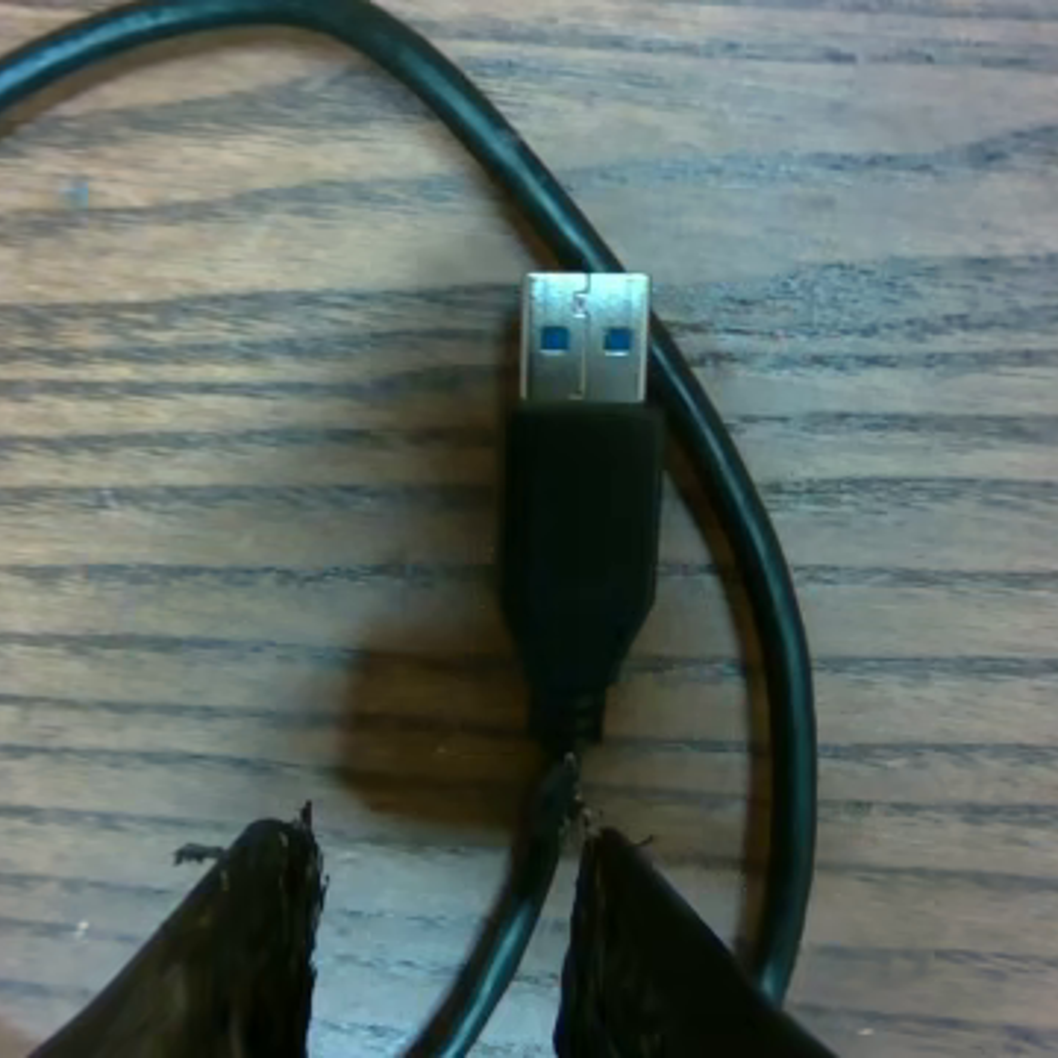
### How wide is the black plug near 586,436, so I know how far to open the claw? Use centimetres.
Approx. 1.6 cm.

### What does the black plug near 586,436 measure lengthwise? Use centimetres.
Approx. 5.2 cm.

